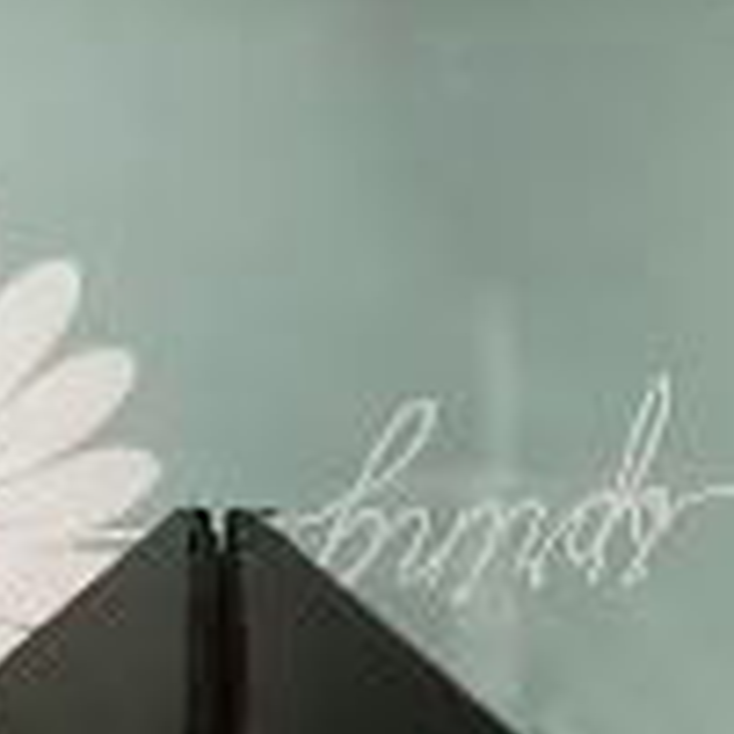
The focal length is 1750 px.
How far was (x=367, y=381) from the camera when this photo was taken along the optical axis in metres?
0.336

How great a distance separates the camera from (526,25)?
0.349 meters

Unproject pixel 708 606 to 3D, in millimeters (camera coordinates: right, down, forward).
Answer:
(76, 53, 397)

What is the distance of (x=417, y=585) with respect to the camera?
1.141 ft

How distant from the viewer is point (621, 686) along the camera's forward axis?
15.12 inches

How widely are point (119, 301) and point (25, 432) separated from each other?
28 mm

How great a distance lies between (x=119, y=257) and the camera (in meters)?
0.301

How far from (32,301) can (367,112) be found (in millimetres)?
77

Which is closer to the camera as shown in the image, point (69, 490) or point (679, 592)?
point (69, 490)

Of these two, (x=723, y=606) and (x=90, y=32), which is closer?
(x=90, y=32)

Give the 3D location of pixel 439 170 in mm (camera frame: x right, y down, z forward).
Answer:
(14, -38, 340)

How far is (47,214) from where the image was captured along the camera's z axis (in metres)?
0.292

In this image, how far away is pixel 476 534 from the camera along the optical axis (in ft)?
1.166

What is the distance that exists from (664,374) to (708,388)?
0.046ft

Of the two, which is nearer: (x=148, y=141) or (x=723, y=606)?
(x=148, y=141)

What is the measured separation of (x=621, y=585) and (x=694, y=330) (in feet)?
0.188

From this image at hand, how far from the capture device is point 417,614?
0.349 metres

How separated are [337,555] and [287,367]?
0.039 m

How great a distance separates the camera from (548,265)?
1.178 feet

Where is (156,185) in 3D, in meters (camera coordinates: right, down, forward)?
(-0.037, -0.032, 0.304)

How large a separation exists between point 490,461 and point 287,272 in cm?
6.3
